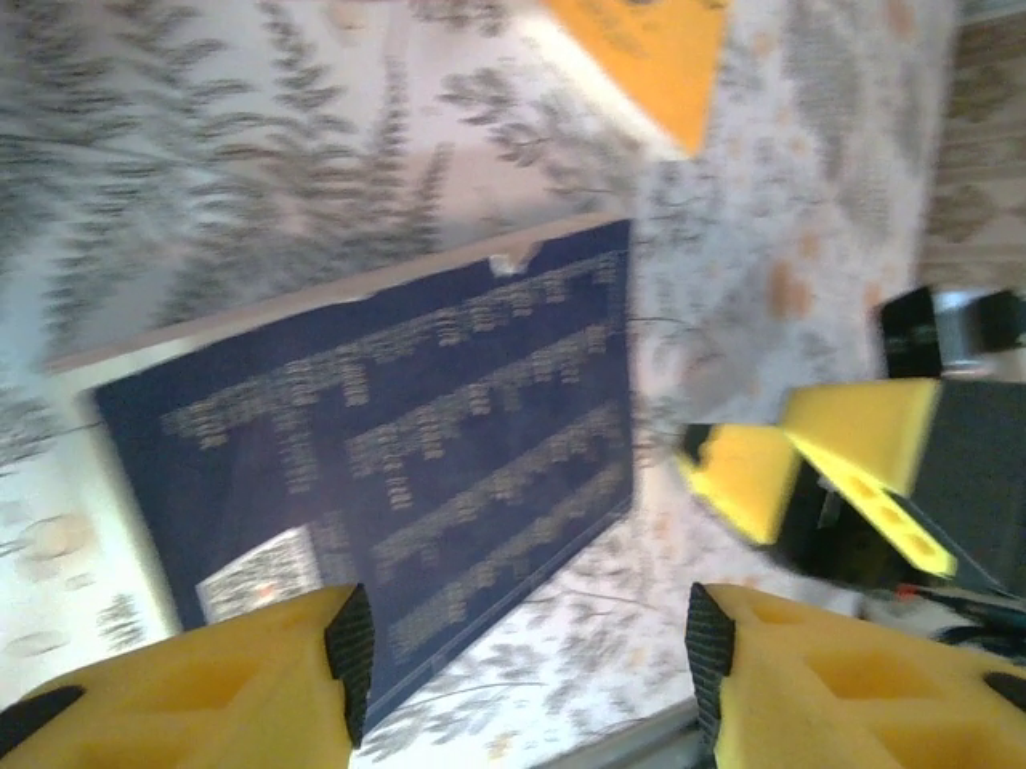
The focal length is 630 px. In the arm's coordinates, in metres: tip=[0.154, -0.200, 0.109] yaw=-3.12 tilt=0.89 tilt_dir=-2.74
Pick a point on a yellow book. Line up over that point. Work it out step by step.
Yellow book: pixel (648, 55)
Going straight down, the gripper lands at: (279, 503)
Error right in the image ≈ 0.157 m
Error up in the image ≈ 0.135 m
Image right, in the arm's axes = (cos(yaw), sin(yaw)) = (cos(-3.12), sin(-3.12)) = (-1.000, -0.022)
Image up, in the arm's axes = (-sin(yaw), cos(yaw)) = (0.022, -1.000)
Move = error right × image right + error up × image up = 0.157 × (-1.000, -0.022) + 0.135 × (0.022, -1.000) = (-0.154, -0.138) m
New position = tip + move = (0.154, -0.200) + (-0.154, -0.138) = (0.000, -0.338) m
Distance to move = √((-0.154)² + (-0.138)²) = 0.207 m
Lined up already (within 0.02 m)? 0.207 ≥ 0.02, so no
